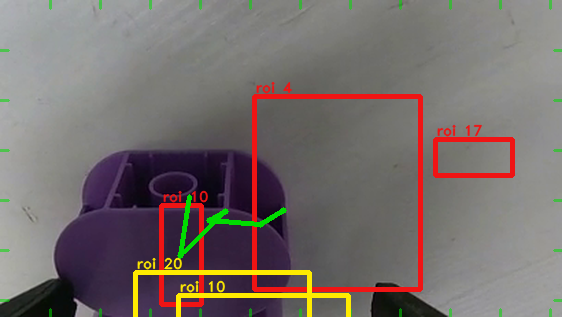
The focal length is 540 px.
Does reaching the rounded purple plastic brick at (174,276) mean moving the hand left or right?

left

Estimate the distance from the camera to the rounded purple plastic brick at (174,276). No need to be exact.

around 14 cm

